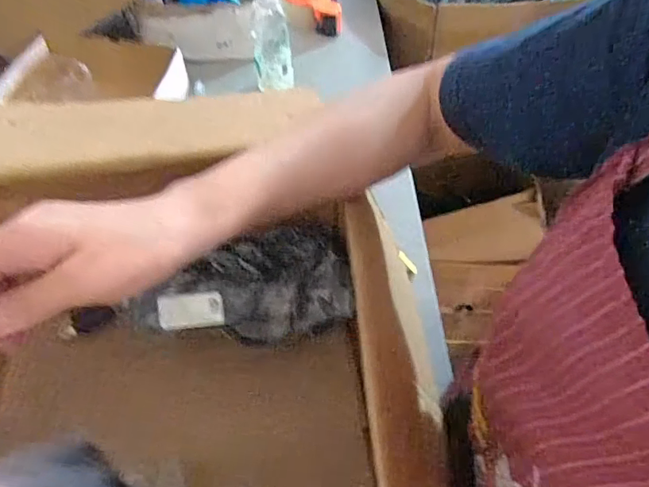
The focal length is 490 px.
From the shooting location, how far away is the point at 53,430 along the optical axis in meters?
0.466

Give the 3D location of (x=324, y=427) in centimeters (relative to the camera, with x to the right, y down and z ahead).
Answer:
(0.0, 19.4, 52.9)

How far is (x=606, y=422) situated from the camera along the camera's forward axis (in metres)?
0.216

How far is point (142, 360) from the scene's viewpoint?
504 millimetres

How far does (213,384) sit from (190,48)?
59.8 centimetres

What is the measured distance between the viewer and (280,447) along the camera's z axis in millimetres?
517

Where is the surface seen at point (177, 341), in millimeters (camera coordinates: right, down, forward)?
(-152, 101, 515)

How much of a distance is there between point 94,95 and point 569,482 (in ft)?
2.701

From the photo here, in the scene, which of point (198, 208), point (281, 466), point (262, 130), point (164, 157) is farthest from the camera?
point (281, 466)

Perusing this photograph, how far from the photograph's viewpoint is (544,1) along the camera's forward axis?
86.8 centimetres

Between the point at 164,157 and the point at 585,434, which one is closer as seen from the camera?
the point at 585,434

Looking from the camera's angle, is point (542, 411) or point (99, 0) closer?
point (542, 411)

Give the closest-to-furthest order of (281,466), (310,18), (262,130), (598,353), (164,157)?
(598,353) → (164,157) → (262,130) → (281,466) → (310,18)

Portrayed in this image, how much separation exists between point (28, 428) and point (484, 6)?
90.1 centimetres

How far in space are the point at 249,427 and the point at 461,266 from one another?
2.078 feet

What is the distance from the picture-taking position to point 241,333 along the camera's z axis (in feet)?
1.620

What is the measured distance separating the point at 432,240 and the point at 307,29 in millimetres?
469

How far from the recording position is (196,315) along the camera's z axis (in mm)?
471

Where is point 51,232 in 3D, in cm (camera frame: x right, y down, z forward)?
(-13.8, -0.6, 24.9)

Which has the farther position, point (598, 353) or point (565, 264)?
point (565, 264)

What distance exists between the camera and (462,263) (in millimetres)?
1016

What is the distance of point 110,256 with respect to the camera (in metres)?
0.257

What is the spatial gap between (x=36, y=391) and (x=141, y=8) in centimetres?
62.9
